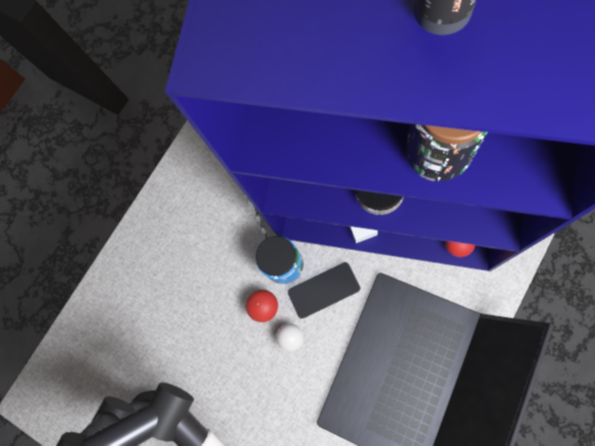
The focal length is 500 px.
<question>How far away does the jar at pixel (279, 260) sit from the point where this was shot?
Options: 38.6 inches | 82.6 inches</question>
<answer>38.6 inches</answer>
<question>How far away does the phone at pixel (323, 290) sit from the point where this was shot?
Options: 41.9 inches | 89.1 inches</question>
<answer>41.9 inches</answer>
<question>How far away does the laptop at pixel (432, 373) sit from the point where this was shot?
Options: 8.7 inches | 18.4 inches | 39.0 inches | 82.5 inches</question>
<answer>39.0 inches</answer>
<question>How far away does the ball at pixel (289, 337) sit from the point where this was shot?
Options: 19.5 inches | 39.4 inches</question>
<answer>39.4 inches</answer>
<question>How far away does the spot at pixel (295, 324) sit from the point where this was shot?
Options: 20.2 inches | 41.8 inches</question>
<answer>41.8 inches</answer>
<question>How far away does the spot at pixel (442, 302) sit from the point where this was shot?
Options: 20.6 inches | 10.6 inches | 78.4 inches | 40.2 inches</question>
<answer>40.2 inches</answer>
<question>What's the depth to the spot at pixel (477, 251)?
Options: 22.0 inches | 11.8 inches | 41.0 inches | 76.6 inches</question>
<answer>41.0 inches</answer>
